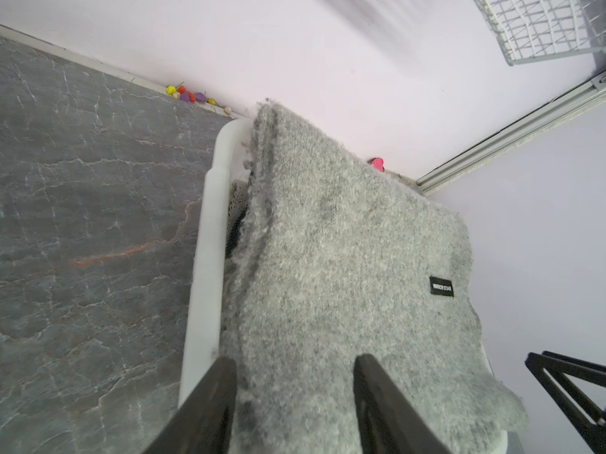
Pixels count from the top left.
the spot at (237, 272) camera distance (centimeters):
15.1
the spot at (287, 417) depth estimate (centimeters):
12.6
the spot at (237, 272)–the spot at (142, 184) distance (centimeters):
16.1
